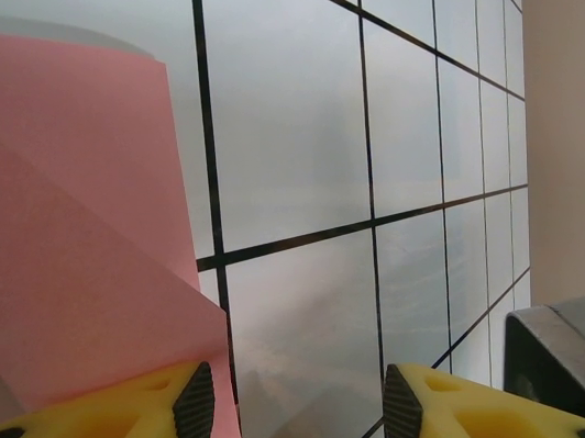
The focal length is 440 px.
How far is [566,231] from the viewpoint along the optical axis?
561 mm

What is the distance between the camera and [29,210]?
0.083 m

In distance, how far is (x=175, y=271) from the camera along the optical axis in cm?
12.1

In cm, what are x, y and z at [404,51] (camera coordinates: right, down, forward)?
(6.2, -9.4, 24.3)

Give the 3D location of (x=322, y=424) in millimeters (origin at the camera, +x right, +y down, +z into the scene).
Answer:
(12, 84, 177)

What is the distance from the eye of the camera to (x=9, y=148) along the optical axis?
83mm

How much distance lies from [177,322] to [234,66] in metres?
0.084

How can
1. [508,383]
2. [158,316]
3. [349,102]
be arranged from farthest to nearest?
[349,102] > [508,383] > [158,316]

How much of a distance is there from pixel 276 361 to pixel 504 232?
34.5 centimetres

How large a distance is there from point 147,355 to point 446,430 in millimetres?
62

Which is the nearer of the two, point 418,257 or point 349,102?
point 349,102

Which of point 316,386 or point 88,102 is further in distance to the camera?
point 316,386

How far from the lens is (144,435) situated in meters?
0.063

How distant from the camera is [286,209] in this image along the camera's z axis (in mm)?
160

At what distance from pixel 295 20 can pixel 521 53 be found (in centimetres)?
44.6

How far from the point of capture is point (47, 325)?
83 mm

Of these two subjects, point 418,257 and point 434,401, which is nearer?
point 434,401

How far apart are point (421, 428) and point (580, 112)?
0.596 m

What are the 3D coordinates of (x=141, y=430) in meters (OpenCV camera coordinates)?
(-0.023, 0.032, 0.064)

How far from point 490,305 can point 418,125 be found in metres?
0.210

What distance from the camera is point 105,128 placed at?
0.335ft

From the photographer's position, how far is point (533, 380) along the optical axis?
116 millimetres

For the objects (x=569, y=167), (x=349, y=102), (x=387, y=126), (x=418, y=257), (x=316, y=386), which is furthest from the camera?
(x=569, y=167)
